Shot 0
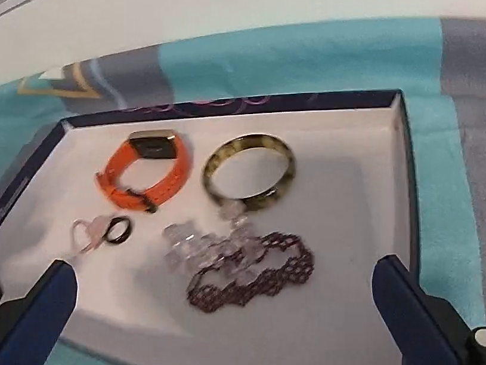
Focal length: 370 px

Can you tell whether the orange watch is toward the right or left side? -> Left
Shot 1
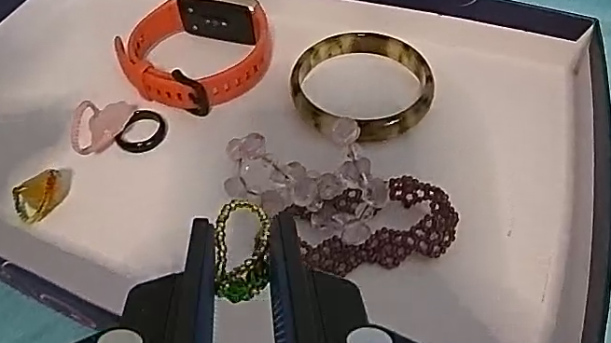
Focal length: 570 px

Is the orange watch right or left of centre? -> Left
